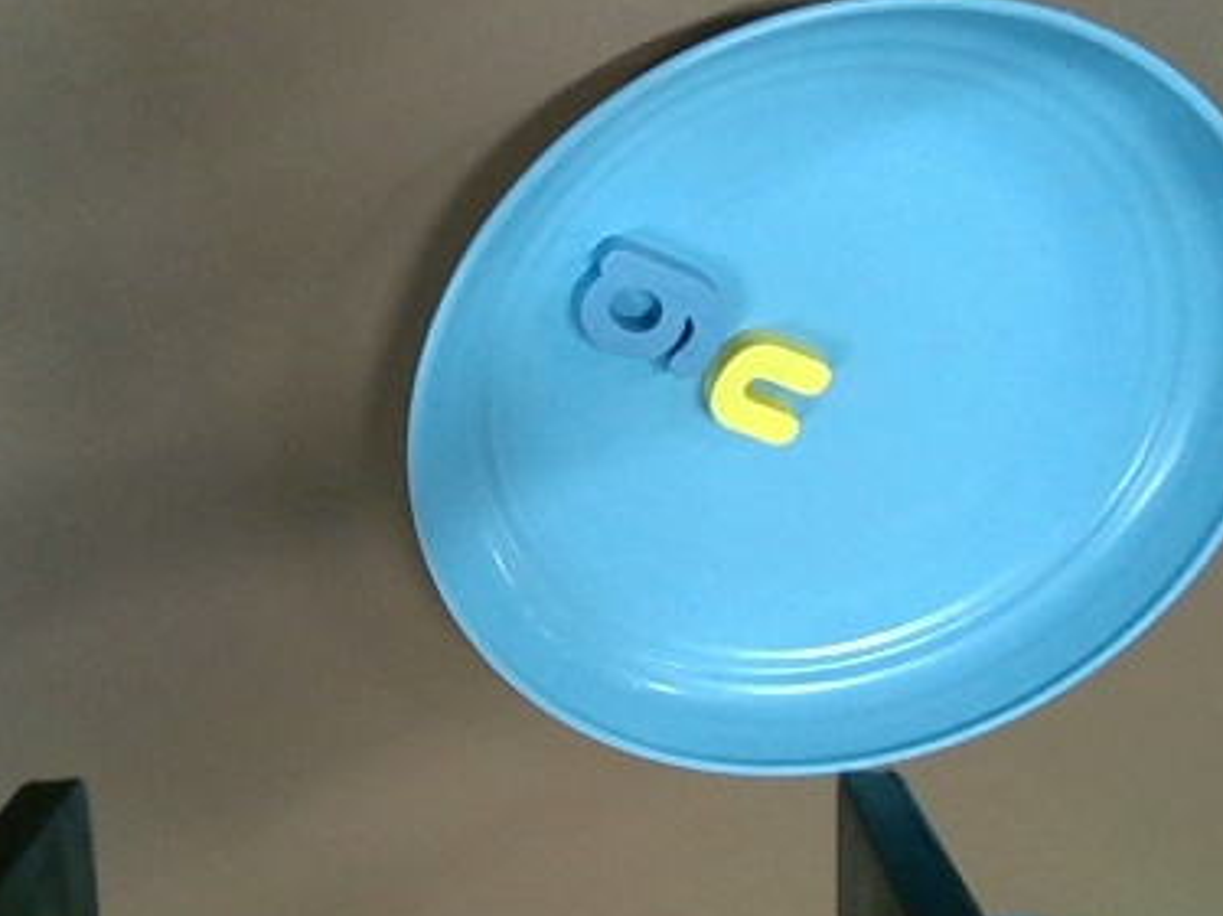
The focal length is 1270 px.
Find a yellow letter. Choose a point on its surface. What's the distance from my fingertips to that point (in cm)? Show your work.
Where the fingertips would meet: pixel (468, 793), depth: about 16.4 cm
Yellow letter: pixel (771, 389), depth: about 29.1 cm
Ahead = object depth - fingertip depth = 29.1 - 16.4 = 12.7 cm
Right of the fingertips: about 6.1 cm
Down from the fingertips: about -4.7 cm
Total distance = sqrt(ahead^2 + right^2 + down^2) = sqrt(12.7^2 + 6.1^2 + (-4.7)^2) = 14.9 cm
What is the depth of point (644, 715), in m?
0.315
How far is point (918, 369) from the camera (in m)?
0.294
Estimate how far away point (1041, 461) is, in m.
0.307
